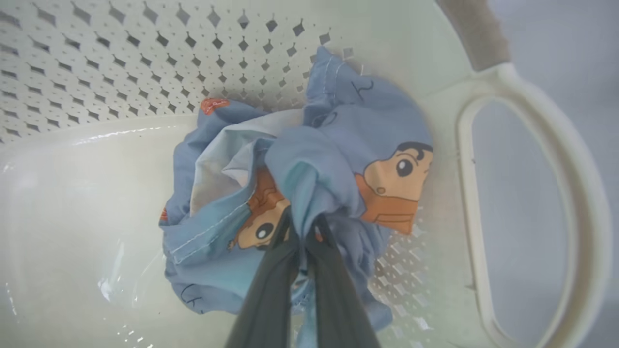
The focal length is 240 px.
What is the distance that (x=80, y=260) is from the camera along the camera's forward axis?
0.543 feet

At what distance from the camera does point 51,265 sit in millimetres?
155

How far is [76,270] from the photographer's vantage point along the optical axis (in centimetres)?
16.4
